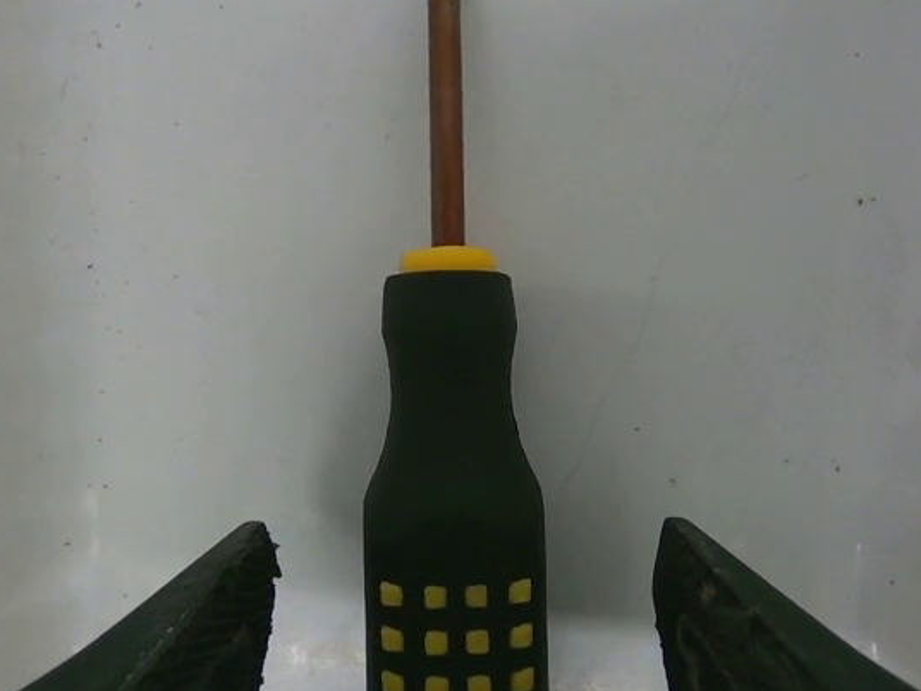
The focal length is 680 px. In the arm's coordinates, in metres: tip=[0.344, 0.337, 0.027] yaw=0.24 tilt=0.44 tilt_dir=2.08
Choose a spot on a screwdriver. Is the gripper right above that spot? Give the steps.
Screwdriver: at (454, 504)
Where the gripper would land: (465, 557)
Error right in the image ≈ 0.000 m
Error up in the image ≈ 0.011 m
Image right, in the arm's axes = (cos(yaw), sin(yaw)) = (cos(0.24), sin(0.24)) = (0.971, 0.238)
Image up, in the arm's axes = (-sin(yaw), cos(yaw)) = (-0.238, 0.971)
Move = error right × image right + error up × image up = 0.000 × (0.971, 0.238) + 0.011 × (-0.238, 0.971) = (-0.003, 0.011) m
Target = tip + move = (0.344, 0.337) + (-0.003, 0.011) = (0.341, 0.348) m
Distance to move = √((-0.003)² + 0.011²) = 0.011 m
Lined up (within 0.02 m)? 0.011 < 0.02, so yes
